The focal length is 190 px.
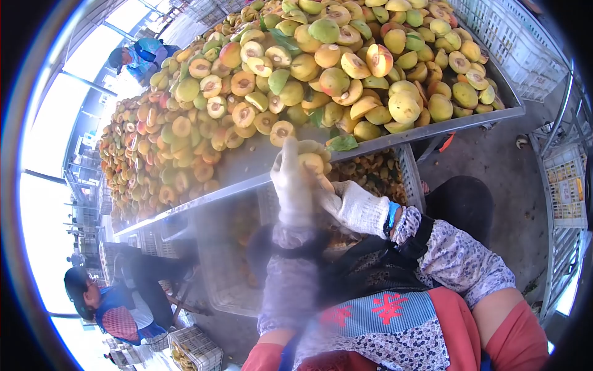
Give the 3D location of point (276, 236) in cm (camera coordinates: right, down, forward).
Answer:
(-5.8, 7.6, 29.4)

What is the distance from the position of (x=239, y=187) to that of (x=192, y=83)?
28.3cm

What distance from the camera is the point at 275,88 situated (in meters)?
0.340

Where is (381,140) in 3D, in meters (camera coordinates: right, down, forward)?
(0.122, -0.086, 0.312)

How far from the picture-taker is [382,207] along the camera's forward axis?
0.818ft

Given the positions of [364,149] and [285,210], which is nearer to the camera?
[285,210]

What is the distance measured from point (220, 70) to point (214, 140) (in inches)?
7.31

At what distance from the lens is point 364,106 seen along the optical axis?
0.311 meters

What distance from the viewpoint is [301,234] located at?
28.7 centimetres

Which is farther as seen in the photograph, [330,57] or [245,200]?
[245,200]

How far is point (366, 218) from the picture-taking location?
254mm

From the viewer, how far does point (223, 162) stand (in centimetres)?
47.5

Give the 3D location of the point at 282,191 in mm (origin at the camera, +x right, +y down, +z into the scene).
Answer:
(-44, 3, 280)

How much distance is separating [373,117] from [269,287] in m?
0.357

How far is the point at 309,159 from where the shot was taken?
0.977 ft

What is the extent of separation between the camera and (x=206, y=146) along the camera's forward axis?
1.469 feet

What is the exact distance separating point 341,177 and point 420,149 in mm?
322

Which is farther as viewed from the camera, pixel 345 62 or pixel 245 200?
pixel 245 200

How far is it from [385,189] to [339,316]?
19.26 inches

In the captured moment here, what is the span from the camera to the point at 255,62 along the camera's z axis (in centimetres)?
31.1

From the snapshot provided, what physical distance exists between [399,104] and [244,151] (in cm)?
37.8
